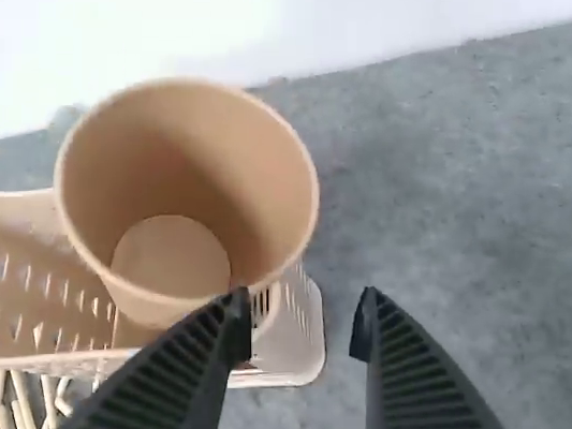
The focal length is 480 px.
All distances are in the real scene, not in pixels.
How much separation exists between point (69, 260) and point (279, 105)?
21.0 centimetres

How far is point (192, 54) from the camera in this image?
0.389 meters

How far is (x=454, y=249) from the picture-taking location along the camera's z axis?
0.327 meters

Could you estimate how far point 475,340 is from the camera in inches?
11.80

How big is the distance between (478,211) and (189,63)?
252 mm

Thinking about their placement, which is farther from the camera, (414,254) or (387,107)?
(387,107)

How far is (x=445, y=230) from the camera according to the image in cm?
33.3

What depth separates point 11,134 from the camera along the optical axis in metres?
0.448

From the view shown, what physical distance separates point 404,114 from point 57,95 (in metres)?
0.290

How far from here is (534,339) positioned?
29.4cm

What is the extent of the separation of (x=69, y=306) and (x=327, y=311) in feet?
0.525

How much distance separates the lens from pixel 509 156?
34.7cm

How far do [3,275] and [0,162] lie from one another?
0.244 meters

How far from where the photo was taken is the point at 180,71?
405mm

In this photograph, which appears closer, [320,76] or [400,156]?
[400,156]

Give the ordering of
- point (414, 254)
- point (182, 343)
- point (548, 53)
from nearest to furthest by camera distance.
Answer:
1. point (182, 343)
2. point (414, 254)
3. point (548, 53)

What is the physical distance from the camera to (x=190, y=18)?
0.362m

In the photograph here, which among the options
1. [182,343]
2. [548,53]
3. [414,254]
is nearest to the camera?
[182,343]

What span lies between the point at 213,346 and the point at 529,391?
24.8cm

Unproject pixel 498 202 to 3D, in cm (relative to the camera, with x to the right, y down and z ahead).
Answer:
(14.7, -0.8, 33.4)

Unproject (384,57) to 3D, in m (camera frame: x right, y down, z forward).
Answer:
(0.081, -0.130, 0.403)

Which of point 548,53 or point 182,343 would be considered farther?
point 548,53

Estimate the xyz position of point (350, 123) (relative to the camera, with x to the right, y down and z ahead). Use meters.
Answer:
(0.051, -0.072, 0.384)
